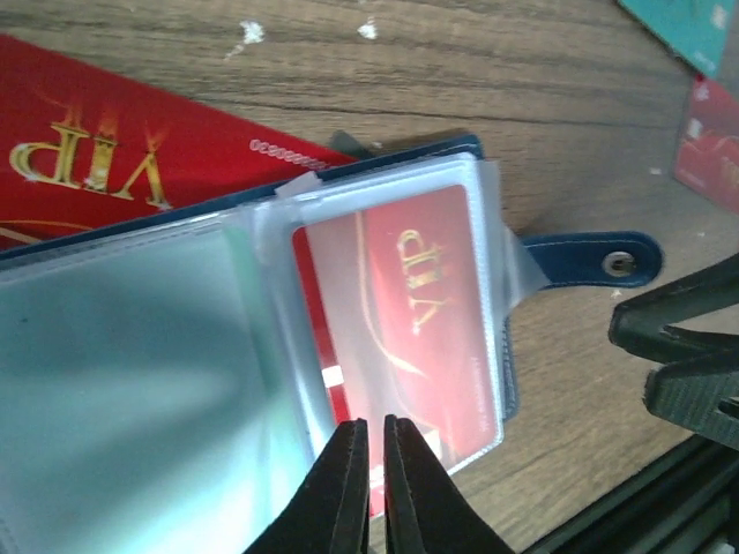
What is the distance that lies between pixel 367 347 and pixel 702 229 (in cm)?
22.1

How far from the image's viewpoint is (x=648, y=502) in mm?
260

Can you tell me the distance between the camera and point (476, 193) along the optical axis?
0.429 ft

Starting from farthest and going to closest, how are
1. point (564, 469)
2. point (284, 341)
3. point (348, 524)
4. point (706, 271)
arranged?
point (564, 469) → point (706, 271) → point (284, 341) → point (348, 524)

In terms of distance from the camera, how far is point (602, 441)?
0.22 m

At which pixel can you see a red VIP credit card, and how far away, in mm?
(404,313), 123 mm

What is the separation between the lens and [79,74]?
90 millimetres

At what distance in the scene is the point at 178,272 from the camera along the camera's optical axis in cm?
9.5

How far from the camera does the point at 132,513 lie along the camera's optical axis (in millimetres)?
96

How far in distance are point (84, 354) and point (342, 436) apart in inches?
2.11

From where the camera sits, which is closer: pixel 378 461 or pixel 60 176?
pixel 60 176

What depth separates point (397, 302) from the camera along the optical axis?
0.12m

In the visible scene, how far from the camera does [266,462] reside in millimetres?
111

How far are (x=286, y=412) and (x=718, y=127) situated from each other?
0.860 ft

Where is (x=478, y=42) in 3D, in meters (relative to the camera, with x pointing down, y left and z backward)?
(-0.076, -0.033, -0.143)

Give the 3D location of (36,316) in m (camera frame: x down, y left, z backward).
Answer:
(0.007, 0.064, -0.084)

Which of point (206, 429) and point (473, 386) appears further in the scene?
point (473, 386)

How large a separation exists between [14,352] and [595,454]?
0.748 feet
